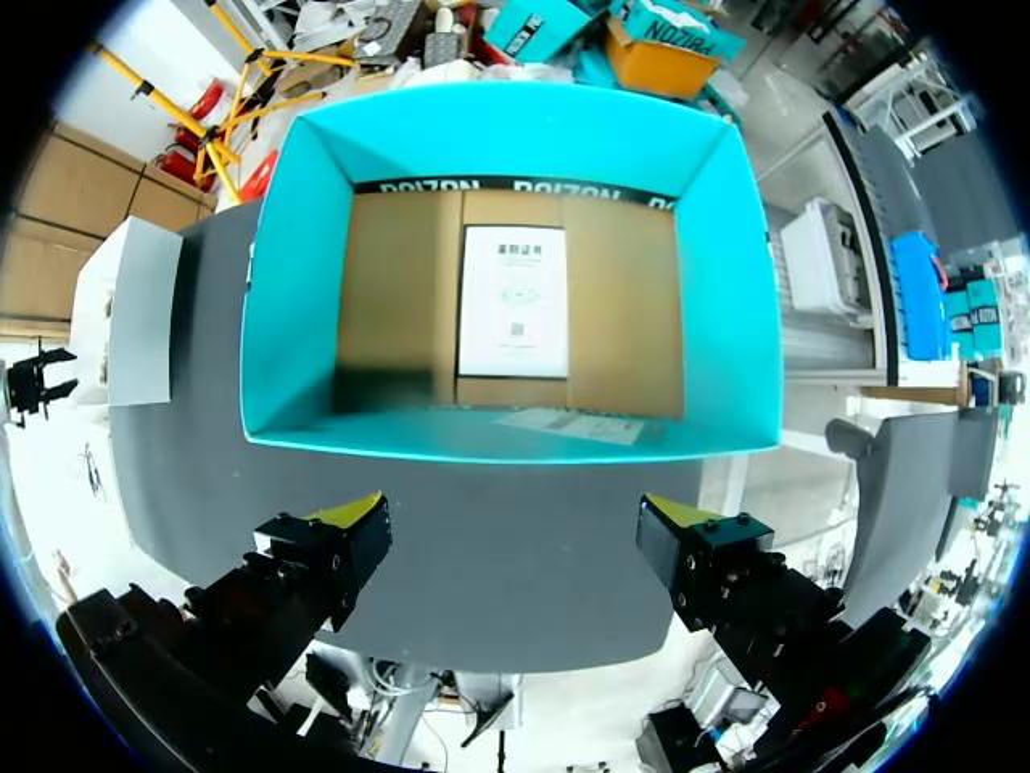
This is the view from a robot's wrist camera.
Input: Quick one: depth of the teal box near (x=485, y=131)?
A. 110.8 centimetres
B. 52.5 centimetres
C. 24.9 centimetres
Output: C
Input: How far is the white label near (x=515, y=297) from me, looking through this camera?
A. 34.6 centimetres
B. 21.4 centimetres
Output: A
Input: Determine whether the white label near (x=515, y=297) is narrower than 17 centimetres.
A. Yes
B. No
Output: A
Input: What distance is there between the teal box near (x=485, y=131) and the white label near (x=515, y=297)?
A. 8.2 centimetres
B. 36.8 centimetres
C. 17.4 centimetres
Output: C
